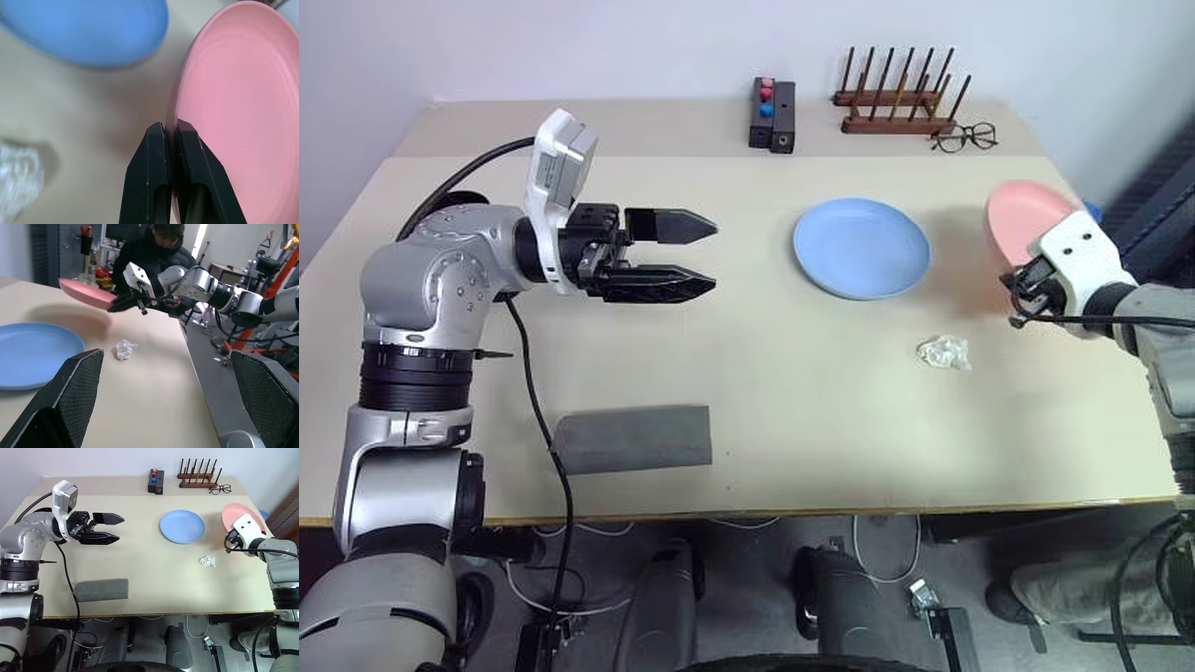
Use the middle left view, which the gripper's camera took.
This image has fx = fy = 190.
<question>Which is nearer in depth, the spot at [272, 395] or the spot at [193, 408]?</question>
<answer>The closer one is the spot at [272, 395].</answer>
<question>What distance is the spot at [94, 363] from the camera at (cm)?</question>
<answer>The spot at [94, 363] sits about 9.0 cm away.</answer>
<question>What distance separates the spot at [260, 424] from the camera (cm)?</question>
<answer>Looks like 7.5 cm.</answer>
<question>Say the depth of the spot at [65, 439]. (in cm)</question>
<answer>Its depth is about 6.1 cm.</answer>
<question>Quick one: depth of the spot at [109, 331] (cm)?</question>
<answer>About 50.3 cm.</answer>
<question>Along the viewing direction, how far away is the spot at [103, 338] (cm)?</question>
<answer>46.5 cm from the camera.</answer>
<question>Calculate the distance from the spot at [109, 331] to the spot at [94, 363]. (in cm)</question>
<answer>Just about 42.3 cm.</answer>
